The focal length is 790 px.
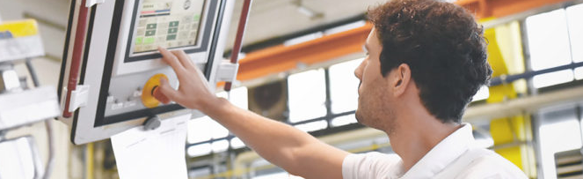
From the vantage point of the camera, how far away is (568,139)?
6.74 m

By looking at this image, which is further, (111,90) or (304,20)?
(304,20)

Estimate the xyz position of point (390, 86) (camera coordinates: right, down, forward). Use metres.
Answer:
(0.24, -0.01, 1.92)

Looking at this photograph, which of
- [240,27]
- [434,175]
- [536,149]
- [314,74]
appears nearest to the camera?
[434,175]

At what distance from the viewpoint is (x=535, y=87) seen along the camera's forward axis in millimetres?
6916

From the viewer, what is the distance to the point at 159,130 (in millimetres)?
1968

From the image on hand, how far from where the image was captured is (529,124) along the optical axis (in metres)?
6.69

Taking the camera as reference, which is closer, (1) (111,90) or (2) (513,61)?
(1) (111,90)

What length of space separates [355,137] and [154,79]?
5330 mm

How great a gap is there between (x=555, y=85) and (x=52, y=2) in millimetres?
5880

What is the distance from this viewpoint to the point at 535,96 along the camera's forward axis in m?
6.36

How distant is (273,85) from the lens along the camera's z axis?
27.9 feet

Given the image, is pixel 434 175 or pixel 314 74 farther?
pixel 314 74

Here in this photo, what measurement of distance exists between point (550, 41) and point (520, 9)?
3.52 ft

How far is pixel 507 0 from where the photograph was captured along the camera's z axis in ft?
19.6

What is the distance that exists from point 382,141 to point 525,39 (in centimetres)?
159

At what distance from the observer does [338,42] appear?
21.6ft

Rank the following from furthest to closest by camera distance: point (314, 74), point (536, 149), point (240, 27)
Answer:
1. point (314, 74)
2. point (536, 149)
3. point (240, 27)

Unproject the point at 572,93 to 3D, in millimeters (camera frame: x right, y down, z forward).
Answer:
(2198, 35, 6232)

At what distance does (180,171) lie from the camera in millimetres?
1954

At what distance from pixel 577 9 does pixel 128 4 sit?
5812 mm

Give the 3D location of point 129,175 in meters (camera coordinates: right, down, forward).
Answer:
(-0.37, 0.20, 1.79)

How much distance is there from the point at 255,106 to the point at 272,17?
116cm
